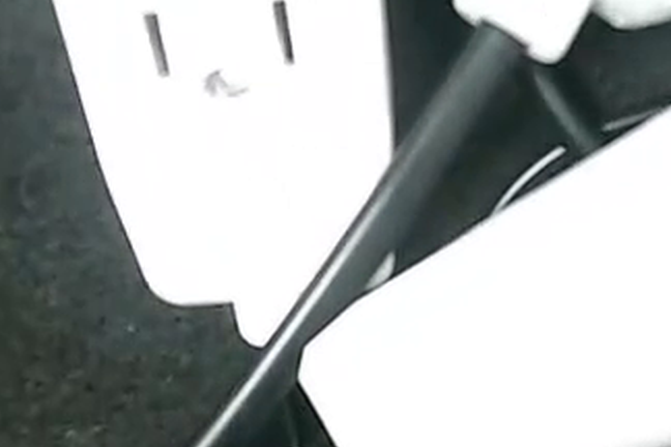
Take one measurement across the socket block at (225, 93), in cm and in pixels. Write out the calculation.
Real span ≈ 3.4 cm
Edge pixels: (83, 102), (383, 84)
Span in pixels = √((383 − 83)² + (102 − 84)²) = 301 px
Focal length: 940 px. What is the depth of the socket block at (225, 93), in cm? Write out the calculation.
Distance from the camera = focal length × real span ÷ span in pixels = 940 × 3.4 ÷ 301 = 10.6 cm
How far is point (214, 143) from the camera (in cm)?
10.9
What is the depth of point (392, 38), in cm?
12.7
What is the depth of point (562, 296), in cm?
9.6
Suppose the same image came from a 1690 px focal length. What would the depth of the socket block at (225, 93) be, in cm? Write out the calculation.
Distance from the camera = focal length × real span ÷ span in pixels = 1690 × 3.4 ÷ 301 = 19.1 cm
